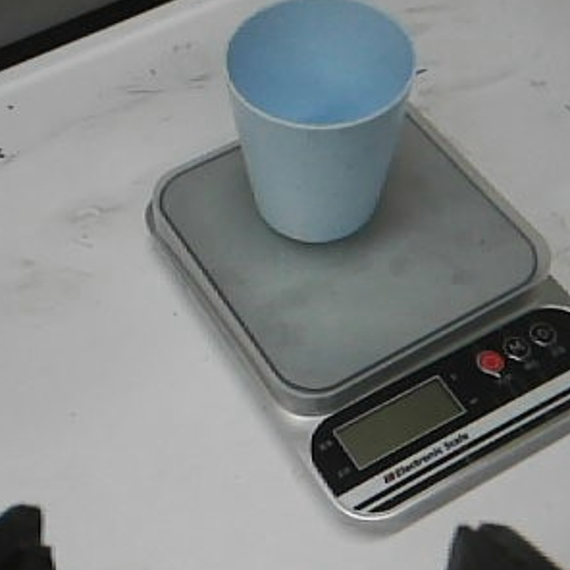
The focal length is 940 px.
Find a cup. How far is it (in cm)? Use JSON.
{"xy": [318, 66], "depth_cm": 40.3}
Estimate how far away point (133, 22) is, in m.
0.567
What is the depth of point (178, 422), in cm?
42.2
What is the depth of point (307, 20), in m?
0.389
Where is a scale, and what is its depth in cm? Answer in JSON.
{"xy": [416, 349], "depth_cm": 39.9}
